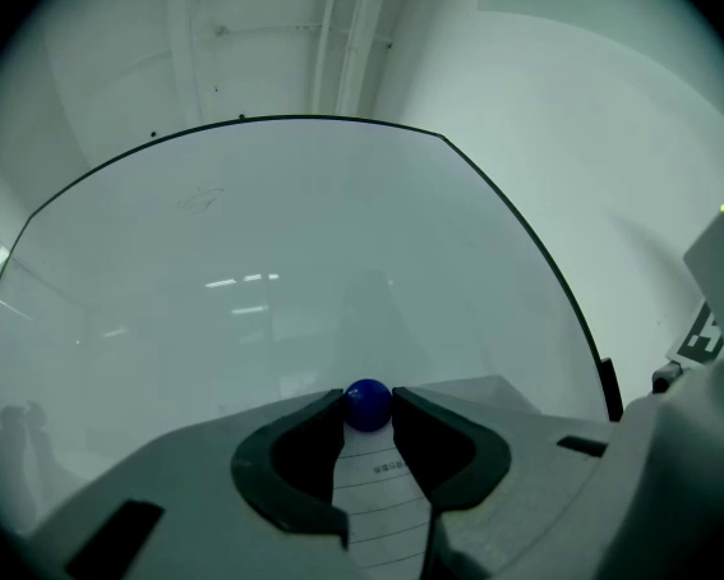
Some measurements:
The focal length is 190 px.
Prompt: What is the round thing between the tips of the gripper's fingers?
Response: A round blue magnet

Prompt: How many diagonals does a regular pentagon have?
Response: A regular pentagon has five diagonals.

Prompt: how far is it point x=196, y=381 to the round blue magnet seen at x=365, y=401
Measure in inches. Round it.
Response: 4 inches

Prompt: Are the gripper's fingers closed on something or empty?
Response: Closed on something

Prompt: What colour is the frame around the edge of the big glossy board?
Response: Black

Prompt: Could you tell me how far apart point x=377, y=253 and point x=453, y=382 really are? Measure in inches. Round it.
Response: 5 inches

